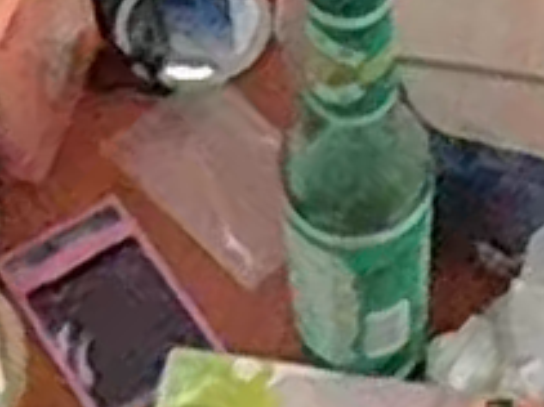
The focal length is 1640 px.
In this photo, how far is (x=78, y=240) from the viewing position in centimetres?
62.9

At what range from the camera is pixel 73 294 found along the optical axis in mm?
623

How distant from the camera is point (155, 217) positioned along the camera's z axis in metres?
0.63

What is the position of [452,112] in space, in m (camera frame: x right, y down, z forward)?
(0.060, -0.030, 0.540)

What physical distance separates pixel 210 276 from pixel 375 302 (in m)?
0.11

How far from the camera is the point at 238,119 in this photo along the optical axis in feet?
2.23

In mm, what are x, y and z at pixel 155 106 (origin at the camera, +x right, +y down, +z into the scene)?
(-49, -41, 686)

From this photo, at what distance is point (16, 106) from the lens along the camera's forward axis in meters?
0.61

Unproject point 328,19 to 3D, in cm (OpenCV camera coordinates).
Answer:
(1.5, -4.8, 42.7)

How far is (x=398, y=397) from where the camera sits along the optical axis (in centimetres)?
55.8

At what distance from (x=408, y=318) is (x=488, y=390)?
0.139 feet

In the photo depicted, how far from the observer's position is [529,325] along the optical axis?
552mm

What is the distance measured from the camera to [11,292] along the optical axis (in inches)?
24.44

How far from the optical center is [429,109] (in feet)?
1.77
